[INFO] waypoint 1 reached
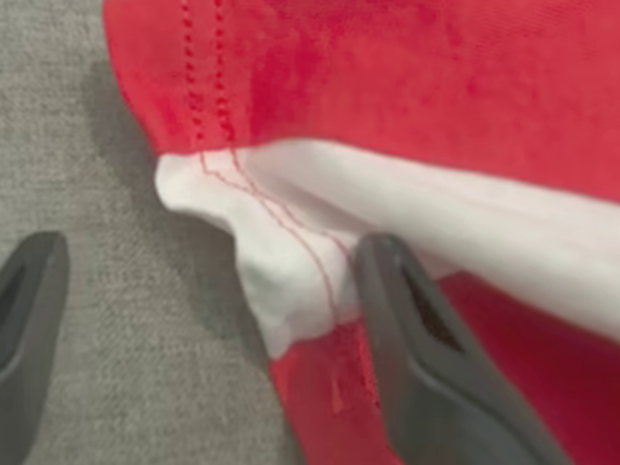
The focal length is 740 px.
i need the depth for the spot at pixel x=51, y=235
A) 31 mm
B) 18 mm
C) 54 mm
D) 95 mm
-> D)
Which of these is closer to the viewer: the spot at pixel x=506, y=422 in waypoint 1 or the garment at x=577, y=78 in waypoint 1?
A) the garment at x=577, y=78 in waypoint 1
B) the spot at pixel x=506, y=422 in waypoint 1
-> B)
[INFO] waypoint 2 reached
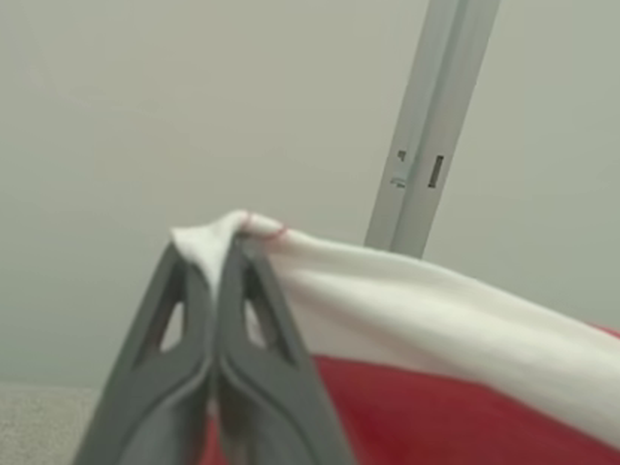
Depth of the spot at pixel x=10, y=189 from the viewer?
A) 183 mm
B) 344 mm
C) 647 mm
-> C)
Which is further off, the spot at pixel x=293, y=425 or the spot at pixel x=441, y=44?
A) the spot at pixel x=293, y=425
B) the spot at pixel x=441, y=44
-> B)
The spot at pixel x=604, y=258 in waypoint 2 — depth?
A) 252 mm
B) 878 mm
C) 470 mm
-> B)
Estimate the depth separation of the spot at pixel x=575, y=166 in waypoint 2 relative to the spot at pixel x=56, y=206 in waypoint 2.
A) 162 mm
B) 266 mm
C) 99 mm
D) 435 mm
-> A)
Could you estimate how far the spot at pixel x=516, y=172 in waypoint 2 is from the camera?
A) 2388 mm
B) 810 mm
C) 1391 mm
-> B)
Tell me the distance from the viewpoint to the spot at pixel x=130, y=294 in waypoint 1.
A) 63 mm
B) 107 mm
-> B)
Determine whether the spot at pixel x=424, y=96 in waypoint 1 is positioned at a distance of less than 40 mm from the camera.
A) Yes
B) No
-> B)
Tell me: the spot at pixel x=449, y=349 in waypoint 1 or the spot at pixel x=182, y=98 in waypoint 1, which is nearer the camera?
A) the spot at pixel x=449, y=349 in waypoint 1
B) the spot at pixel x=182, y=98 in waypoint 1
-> A)
